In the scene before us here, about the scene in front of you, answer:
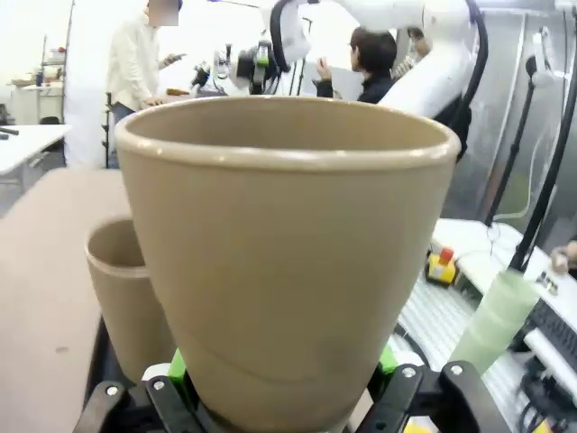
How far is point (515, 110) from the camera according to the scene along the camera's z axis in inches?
89.45

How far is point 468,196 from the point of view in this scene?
3026 millimetres

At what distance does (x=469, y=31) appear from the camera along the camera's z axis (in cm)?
53.6

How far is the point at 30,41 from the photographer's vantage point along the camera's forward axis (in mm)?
2738

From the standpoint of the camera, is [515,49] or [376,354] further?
[515,49]

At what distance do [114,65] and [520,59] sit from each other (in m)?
3.240

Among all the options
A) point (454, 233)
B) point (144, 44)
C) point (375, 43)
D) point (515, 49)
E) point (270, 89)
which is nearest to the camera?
point (270, 89)

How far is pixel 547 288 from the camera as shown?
767 millimetres

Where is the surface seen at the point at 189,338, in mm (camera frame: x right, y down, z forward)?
(-23, 28, 72)

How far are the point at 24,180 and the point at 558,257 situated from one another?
1.938 m

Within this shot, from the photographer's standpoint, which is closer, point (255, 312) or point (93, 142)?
point (255, 312)

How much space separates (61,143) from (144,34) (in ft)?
5.209

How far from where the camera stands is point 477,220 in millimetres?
2913

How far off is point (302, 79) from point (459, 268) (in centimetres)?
191.0

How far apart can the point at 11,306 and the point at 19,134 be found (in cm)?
105.2

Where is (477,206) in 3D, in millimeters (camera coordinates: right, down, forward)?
(1923, -138, 2897)

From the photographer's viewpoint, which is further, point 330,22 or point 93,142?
point 330,22

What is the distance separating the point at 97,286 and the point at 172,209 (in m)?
0.215

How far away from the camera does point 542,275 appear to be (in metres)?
0.825

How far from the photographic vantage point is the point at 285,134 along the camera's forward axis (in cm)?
11.0

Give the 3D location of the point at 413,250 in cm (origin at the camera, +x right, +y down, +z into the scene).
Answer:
(2.5, 0.6, 6.1)

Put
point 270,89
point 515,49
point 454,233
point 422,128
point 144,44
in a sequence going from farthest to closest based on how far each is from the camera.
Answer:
point 515,49 > point 144,44 > point 454,233 > point 270,89 > point 422,128

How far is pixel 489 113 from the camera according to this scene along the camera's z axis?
2.582 m
